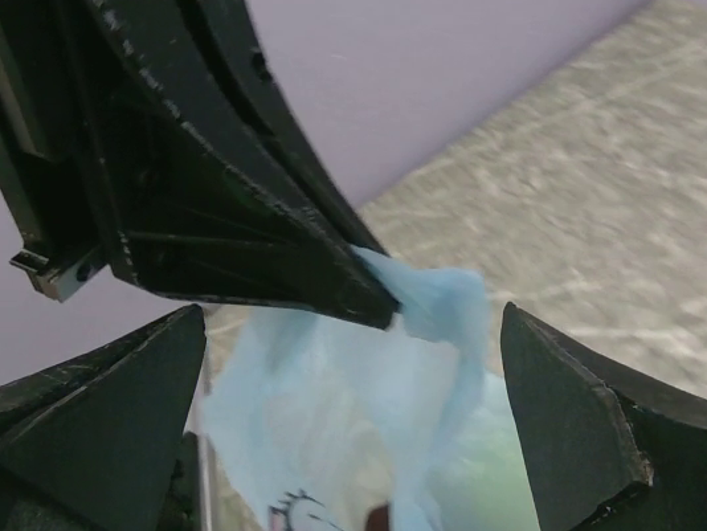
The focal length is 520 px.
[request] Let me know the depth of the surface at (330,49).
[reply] 22.2 inches
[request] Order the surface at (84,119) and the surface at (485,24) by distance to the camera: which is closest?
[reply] the surface at (84,119)
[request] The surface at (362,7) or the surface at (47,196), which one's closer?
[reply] the surface at (47,196)
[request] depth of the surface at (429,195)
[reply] 24.1 inches
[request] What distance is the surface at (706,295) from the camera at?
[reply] 14.8 inches
